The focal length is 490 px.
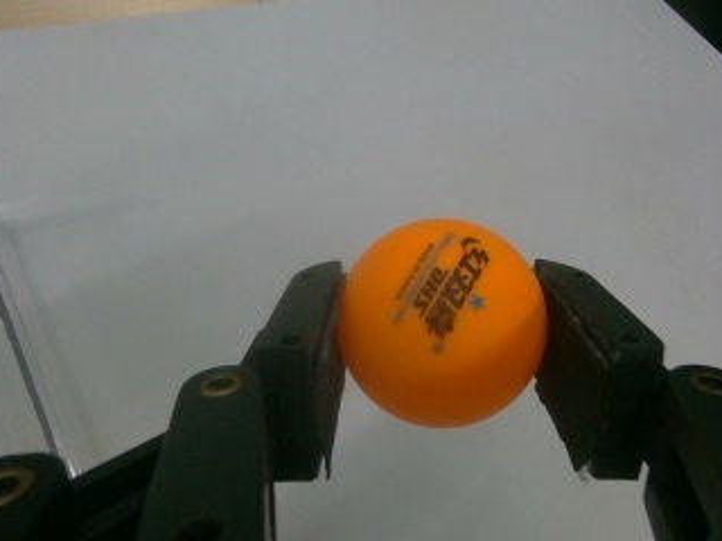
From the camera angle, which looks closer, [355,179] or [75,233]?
[75,233]

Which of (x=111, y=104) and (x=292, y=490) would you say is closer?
(x=292, y=490)

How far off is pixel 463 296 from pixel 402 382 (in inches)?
0.70

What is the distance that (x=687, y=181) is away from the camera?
1.074ft

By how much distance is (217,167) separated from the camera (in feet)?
0.784

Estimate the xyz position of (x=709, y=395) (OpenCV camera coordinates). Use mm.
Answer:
(46, 16, 61)

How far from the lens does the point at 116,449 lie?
0.171m

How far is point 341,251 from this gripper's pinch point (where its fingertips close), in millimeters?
124

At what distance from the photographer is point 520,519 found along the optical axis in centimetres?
19.0

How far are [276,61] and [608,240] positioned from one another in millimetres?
219

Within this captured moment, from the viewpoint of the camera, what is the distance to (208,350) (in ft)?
0.640

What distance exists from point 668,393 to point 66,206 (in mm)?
225

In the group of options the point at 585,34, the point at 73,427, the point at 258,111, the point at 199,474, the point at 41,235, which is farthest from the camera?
the point at 585,34

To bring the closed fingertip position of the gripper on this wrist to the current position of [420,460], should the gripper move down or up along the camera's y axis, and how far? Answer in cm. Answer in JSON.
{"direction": "down", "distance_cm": 6.8}

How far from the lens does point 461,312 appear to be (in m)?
0.076

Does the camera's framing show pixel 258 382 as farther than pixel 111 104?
No

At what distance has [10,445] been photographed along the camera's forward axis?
16.5 cm

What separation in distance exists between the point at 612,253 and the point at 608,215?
0.029 m

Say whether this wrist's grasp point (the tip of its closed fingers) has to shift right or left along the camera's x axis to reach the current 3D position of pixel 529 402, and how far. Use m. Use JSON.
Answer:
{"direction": "right", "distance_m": 0.059}

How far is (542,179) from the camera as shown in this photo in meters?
0.292

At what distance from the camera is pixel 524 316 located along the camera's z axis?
0.079 m

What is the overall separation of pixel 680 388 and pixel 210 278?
0.598ft

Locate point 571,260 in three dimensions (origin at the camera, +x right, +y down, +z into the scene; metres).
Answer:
(0.117, -0.006, 0.265)

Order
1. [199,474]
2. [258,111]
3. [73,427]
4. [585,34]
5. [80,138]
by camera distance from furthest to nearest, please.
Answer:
[585,34]
[258,111]
[80,138]
[73,427]
[199,474]

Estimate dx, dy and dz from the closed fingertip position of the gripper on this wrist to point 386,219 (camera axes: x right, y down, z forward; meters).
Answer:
(-0.003, -0.033, 0.135)

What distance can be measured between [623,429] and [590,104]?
0.335 meters

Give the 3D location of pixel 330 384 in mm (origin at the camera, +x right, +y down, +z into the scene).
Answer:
(-5, 19, 82)
